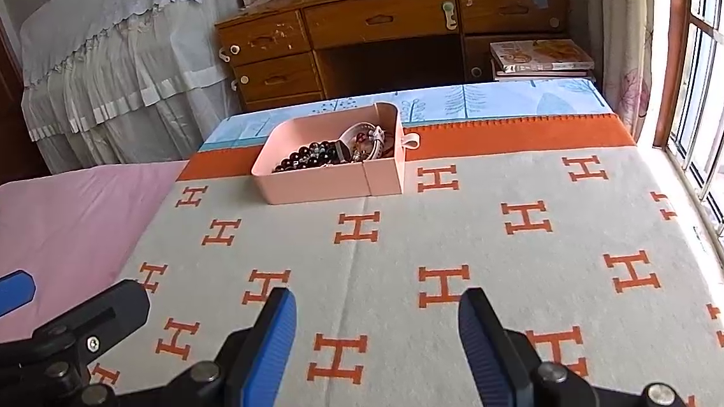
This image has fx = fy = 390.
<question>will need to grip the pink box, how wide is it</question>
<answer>0.201 m</answer>
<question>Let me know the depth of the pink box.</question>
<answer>0.423 m</answer>
